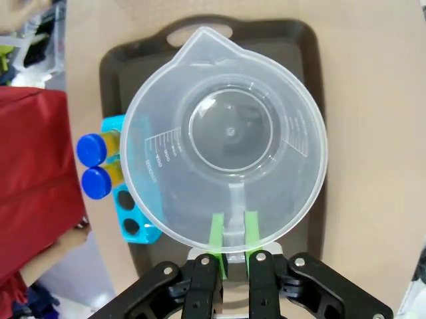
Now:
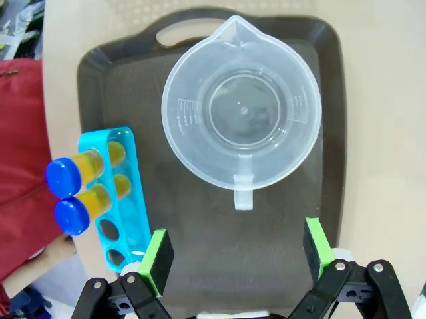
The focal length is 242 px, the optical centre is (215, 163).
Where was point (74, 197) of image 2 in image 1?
[100, 167]
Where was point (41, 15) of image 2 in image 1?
[51, 19]
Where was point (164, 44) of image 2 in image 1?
[173, 45]
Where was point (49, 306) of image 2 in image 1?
[57, 304]
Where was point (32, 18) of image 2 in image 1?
[41, 22]
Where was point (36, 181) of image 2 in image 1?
[56, 167]
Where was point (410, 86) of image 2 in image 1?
[387, 75]
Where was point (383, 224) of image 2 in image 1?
[368, 199]
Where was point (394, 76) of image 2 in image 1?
[371, 67]
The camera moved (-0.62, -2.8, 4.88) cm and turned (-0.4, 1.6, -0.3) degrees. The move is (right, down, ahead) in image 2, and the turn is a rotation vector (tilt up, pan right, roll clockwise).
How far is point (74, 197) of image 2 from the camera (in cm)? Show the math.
Same point in image 1: (100, 167)
Lens distortion: too large to triangulate
Depth by eye ≈ 18.2 cm
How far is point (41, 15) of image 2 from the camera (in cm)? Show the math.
Same point in image 1: (51, 19)
Lens distortion: too large to triangulate
Depth by eye ≈ 94.9 cm
